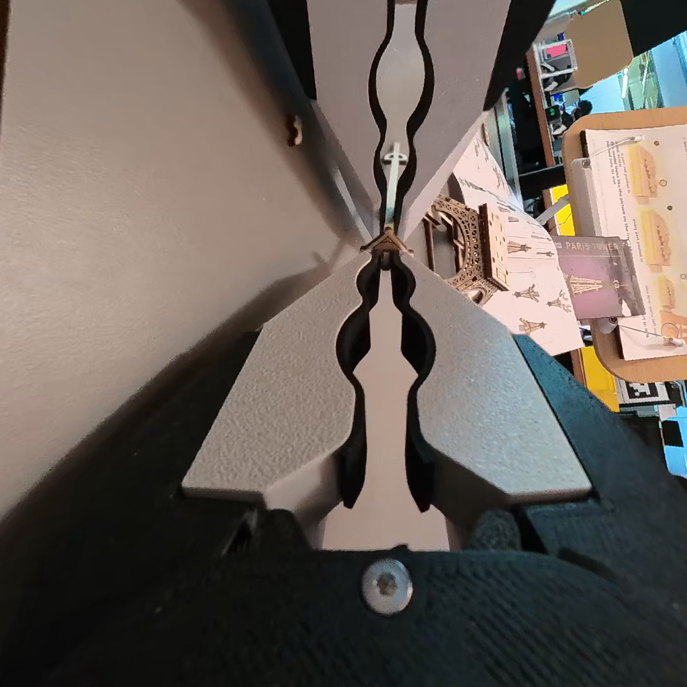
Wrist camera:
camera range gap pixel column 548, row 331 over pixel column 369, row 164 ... 0.224 m
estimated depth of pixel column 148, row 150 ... 0.099 m
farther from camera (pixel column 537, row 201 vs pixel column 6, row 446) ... pixel column 537, row 201
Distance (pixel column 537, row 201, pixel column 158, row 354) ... 2.129 m
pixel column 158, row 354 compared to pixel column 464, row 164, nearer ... pixel column 158, row 354
